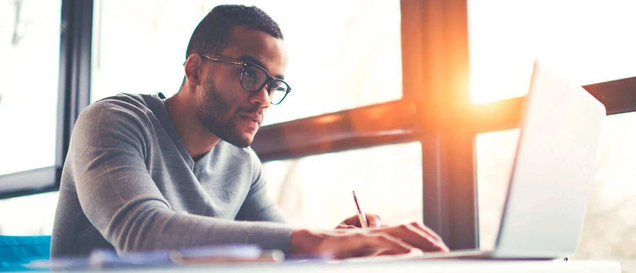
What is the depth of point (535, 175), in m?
0.683
